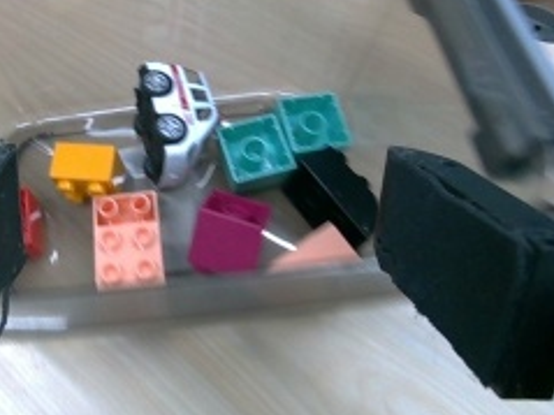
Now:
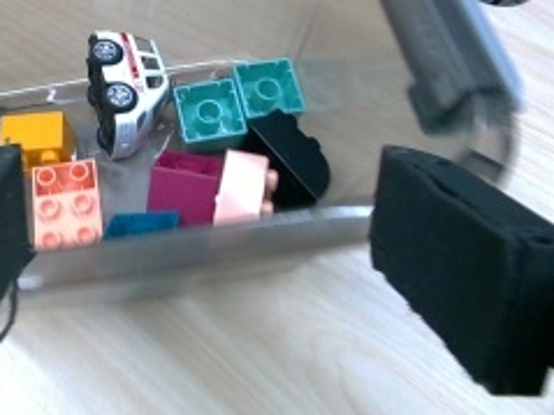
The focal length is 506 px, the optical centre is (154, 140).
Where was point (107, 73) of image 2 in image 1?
[158, 104]
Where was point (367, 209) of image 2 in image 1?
hidden
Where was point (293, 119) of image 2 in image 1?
[341, 156]
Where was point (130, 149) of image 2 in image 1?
[178, 180]
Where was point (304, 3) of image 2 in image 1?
[355, 39]
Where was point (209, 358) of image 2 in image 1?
[253, 393]
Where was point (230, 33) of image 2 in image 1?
[276, 65]
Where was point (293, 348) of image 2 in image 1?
[339, 388]
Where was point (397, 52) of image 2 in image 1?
[458, 94]
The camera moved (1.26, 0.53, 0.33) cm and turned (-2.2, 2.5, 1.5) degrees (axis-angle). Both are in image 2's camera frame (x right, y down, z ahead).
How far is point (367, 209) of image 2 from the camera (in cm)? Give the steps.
Match in image 1: hidden, so can't triangulate
Depth by eye ≈ 12.5 cm
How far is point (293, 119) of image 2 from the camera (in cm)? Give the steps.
Match in image 1: (341, 156)
Lens distortion: small
Corrected for the turn = (341, 156) rotated by (2.2, -2.5, -1.5) degrees = (316, 132)
Shift in x = 316 − 293 = 23 px
Pixels from centre = 316 − 154 = 162 px
Depth = (focal length × move right − pixels from centre × move ahead) / shift = (506 × 1.26 − 162 × 0.33) / 23 = (637.56 − 53.46) / 23 = 584.1 / 23 = 25.4 cm
